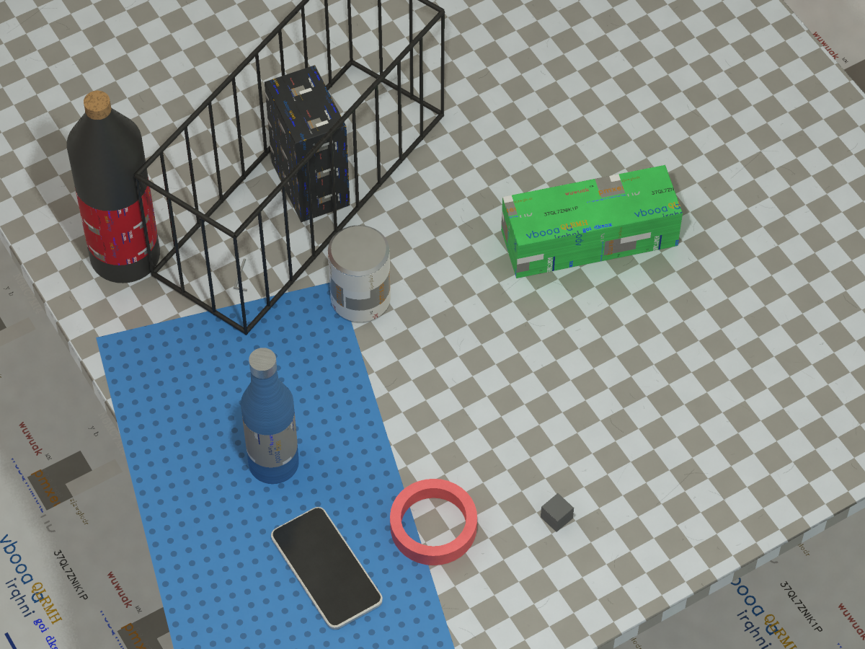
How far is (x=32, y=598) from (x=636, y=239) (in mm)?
1105

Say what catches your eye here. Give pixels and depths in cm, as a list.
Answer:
- cube (556, 512): 287.4 cm

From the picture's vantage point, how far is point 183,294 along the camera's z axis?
306.0cm

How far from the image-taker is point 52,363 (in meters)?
3.81

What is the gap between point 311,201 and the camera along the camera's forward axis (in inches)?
117.72

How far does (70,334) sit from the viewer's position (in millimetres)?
3036

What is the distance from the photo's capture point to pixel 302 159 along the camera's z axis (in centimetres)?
291.4

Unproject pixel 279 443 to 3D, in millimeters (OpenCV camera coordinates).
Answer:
(-176, 136, 2847)

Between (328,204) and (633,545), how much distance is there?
0.59m

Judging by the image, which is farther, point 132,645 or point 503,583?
point 132,645

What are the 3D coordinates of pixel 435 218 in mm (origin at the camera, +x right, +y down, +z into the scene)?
(3, -134, 3130)

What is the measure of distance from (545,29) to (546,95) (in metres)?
0.11

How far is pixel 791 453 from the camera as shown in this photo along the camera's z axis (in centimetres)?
294.6

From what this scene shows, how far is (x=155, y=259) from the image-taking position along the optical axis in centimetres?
307.9

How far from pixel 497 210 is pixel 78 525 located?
0.91 meters

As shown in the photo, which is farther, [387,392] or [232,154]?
[232,154]

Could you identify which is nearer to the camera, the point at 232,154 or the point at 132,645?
the point at 232,154

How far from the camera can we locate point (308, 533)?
113.35 inches
